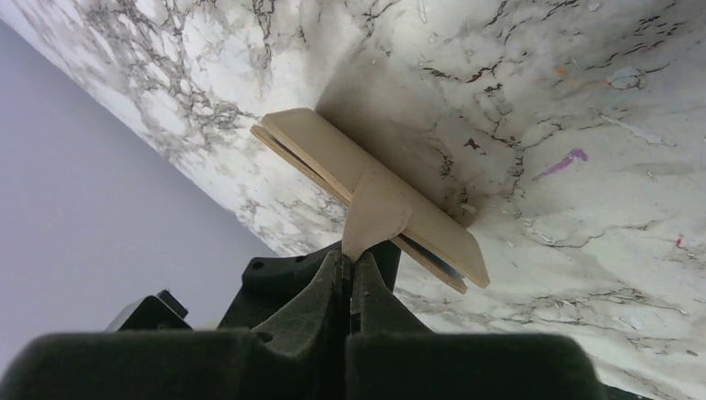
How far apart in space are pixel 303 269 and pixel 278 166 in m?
0.10

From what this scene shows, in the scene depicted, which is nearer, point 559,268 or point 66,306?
point 559,268

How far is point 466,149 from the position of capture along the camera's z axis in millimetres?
162

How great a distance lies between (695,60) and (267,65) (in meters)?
0.17

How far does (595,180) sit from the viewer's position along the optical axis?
0.433 feet

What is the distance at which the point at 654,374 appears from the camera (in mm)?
208

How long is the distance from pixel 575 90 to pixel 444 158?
0.225 ft

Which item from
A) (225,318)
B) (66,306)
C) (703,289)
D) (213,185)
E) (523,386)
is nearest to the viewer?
(523,386)

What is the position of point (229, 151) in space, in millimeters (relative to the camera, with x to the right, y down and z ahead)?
(-110, -43, 364)

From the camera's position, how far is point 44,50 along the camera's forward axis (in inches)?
19.92

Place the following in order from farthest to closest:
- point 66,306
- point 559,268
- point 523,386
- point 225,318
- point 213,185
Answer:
point 66,306 → point 213,185 → point 225,318 → point 559,268 → point 523,386

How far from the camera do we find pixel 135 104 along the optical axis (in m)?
0.45

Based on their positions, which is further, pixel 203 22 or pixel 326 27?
pixel 203 22

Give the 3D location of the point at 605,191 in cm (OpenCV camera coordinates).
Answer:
(8.7, -0.3, 13.3)

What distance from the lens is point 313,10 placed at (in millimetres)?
154

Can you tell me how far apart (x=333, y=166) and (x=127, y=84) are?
32.2cm

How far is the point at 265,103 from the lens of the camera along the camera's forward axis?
0.24m

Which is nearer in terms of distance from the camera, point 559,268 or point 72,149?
point 559,268

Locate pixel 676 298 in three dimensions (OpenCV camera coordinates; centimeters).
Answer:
(12.9, 3.9, 15.1)

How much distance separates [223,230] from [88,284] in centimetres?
19.7

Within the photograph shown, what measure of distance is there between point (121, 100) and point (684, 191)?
0.52 meters

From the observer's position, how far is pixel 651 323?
17.5cm

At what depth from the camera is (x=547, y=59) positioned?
11.1 centimetres
